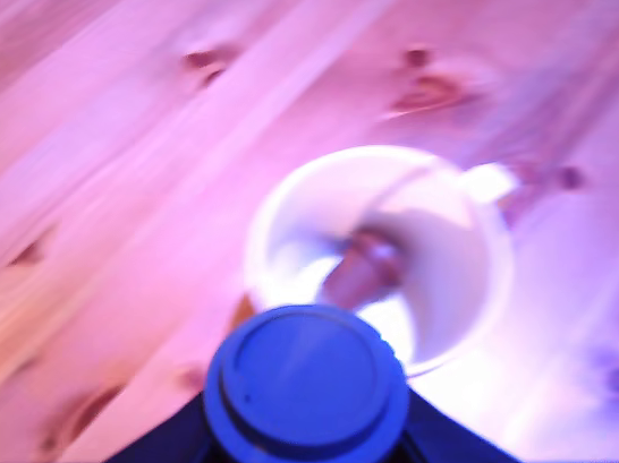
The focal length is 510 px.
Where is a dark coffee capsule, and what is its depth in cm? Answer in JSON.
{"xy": [305, 391], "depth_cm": 7.8}
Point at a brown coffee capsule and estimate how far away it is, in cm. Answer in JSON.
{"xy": [367, 271], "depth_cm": 22.1}
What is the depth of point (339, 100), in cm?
29.0
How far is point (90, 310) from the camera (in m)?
0.251
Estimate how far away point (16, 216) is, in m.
0.273
